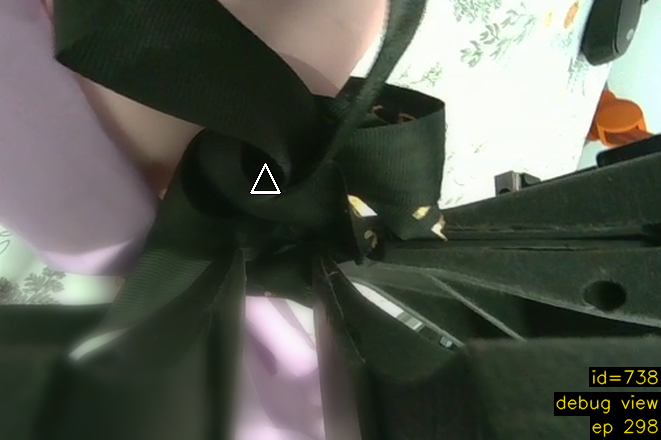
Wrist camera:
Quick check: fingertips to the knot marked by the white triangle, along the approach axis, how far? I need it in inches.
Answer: 0.2 inches
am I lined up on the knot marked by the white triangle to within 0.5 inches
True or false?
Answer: false
